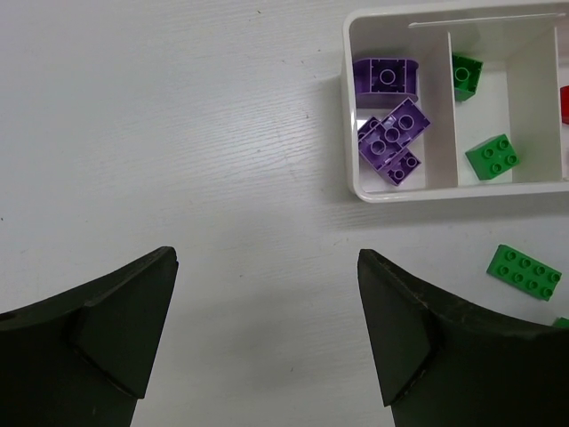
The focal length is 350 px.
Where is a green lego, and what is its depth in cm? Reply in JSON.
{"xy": [510, 266], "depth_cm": 33.9}
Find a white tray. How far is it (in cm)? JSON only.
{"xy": [512, 37], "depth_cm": 29.6}
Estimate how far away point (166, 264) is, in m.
0.14
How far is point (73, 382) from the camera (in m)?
0.08
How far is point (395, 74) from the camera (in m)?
0.31
